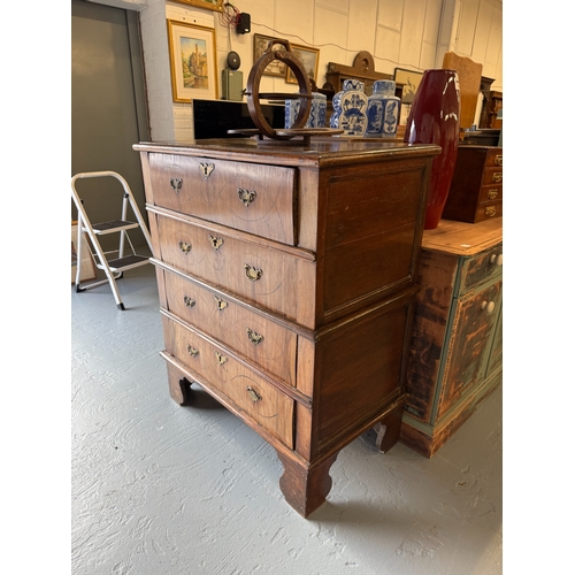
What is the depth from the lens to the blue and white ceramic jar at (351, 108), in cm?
171.5
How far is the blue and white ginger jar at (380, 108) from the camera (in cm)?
174.1
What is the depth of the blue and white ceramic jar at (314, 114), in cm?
175.7
